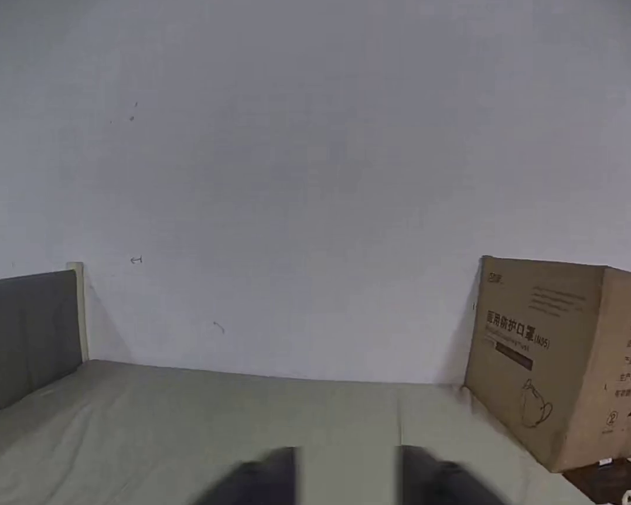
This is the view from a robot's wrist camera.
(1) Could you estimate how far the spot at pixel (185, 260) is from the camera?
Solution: approximately 44.0 inches
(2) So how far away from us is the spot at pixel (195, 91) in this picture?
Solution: approximately 43.9 inches
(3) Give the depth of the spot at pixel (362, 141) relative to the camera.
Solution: approximately 43.3 inches
